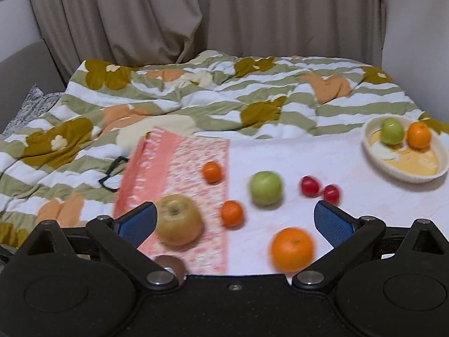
Q1. Hauling the green apple located at (x=265, y=188) over to the yellow-brown pear located at (x=178, y=224), which side of the green apple located at (x=265, y=188) is the trailing side, left or right?
1. left 2. right
A1. 2

Q2. Tapping the yellow-brown pear located at (x=178, y=224) on its right side as the camera sees it: will that move the yellow-brown pear located at (x=178, y=224) away from the green apple located at (x=265, y=188)?
1. yes 2. no
A2. 1

